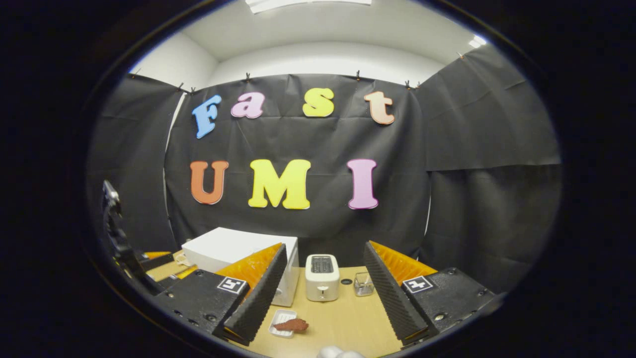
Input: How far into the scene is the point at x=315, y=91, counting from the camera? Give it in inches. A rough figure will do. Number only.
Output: 35
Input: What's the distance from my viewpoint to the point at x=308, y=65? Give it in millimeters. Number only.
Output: 877
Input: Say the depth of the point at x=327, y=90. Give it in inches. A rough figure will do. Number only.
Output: 35
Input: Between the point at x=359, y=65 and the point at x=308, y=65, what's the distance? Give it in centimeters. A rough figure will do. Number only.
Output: 40
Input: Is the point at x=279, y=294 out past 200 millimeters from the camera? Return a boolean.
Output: true
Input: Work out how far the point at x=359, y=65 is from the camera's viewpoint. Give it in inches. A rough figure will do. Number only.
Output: 34
